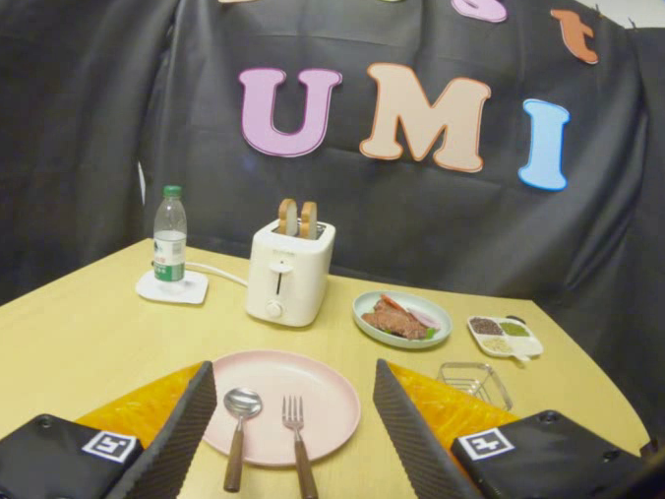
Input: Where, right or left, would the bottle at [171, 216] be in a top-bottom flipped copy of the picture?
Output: Left
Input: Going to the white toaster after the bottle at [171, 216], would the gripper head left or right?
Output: Right
